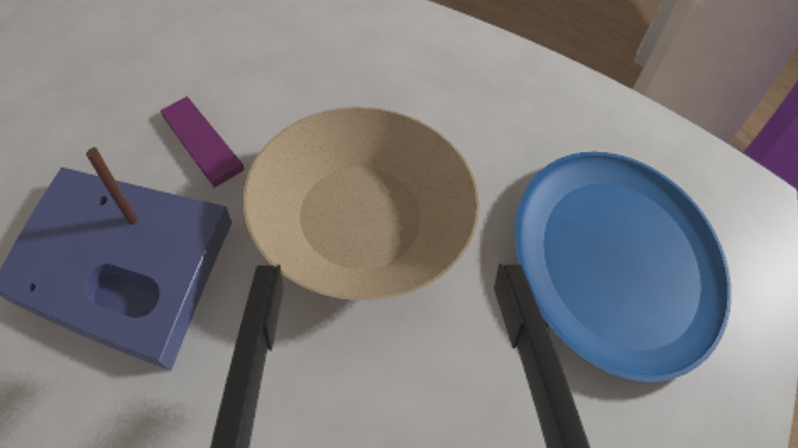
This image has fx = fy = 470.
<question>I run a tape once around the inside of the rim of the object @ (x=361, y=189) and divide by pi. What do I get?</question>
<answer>114 mm</answer>
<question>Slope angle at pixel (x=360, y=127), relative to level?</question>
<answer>43°</answer>
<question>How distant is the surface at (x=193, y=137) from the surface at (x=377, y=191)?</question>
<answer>121 mm</answer>
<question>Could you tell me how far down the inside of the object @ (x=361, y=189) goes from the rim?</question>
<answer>22 mm</answer>
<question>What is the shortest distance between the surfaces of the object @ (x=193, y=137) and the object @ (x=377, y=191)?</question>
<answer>29 mm</answer>
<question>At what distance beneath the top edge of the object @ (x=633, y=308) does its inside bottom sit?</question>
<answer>8 mm</answer>
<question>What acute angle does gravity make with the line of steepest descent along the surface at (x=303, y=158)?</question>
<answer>50°</answer>
